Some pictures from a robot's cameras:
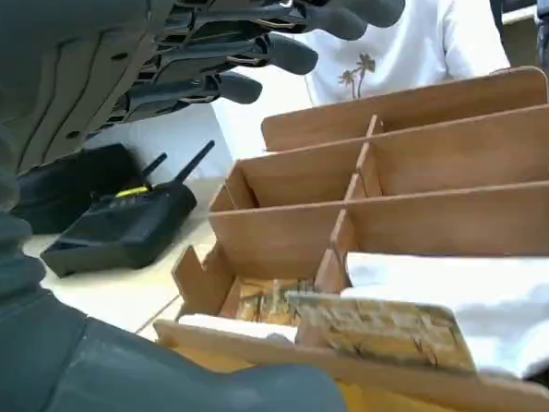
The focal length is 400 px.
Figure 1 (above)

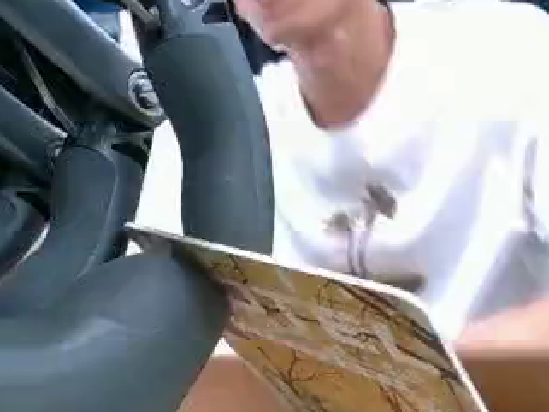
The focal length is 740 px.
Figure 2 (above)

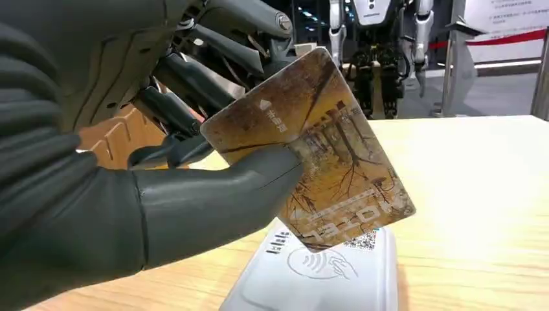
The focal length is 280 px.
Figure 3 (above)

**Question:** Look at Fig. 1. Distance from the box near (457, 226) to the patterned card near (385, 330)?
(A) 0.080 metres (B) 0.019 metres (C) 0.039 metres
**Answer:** A

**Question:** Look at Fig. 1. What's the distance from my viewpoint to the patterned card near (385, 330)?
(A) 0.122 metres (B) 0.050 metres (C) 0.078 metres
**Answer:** A

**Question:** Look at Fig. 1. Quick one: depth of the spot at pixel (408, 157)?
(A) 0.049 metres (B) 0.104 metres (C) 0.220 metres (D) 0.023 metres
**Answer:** C

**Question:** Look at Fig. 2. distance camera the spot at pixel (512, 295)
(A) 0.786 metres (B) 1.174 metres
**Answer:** A

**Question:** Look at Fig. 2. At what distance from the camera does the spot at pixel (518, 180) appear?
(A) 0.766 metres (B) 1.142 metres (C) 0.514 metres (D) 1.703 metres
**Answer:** A

